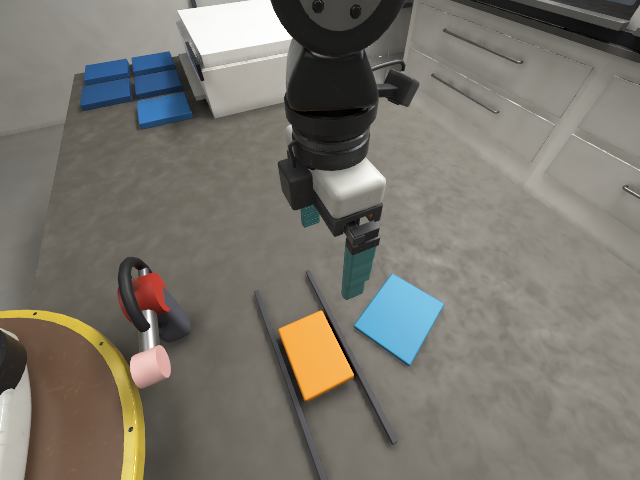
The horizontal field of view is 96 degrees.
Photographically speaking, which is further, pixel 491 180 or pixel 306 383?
pixel 491 180

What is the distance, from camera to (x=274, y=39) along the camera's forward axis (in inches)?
39.28

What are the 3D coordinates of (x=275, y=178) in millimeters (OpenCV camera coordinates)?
(-130, -179, 841)

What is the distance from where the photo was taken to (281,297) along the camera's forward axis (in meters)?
0.60

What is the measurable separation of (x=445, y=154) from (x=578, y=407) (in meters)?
0.69

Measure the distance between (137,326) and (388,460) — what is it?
1.356ft

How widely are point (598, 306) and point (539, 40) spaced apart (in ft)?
5.62

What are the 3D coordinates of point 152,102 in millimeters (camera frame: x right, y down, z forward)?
(-640, -525, 1101)

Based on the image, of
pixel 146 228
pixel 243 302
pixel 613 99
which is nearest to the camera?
pixel 243 302

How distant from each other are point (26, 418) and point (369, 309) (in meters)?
0.53

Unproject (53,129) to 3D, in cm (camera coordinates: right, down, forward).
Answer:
(-238.0, -98.7, 257.5)

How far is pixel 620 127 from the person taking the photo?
4.562 ft

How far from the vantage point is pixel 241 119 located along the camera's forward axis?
41.54 inches

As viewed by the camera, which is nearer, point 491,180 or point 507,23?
point 491,180

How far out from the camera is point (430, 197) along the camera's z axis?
2.551ft

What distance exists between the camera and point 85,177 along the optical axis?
2.831 feet

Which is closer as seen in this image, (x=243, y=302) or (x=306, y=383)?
(x=306, y=383)

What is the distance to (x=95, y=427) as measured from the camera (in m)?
0.38

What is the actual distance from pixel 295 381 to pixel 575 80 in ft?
6.54

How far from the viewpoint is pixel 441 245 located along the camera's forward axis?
26.60 inches

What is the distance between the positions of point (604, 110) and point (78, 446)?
7.235 feet

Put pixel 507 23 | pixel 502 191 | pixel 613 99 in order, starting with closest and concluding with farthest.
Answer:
pixel 502 191 → pixel 613 99 → pixel 507 23

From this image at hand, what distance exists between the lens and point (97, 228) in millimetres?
733
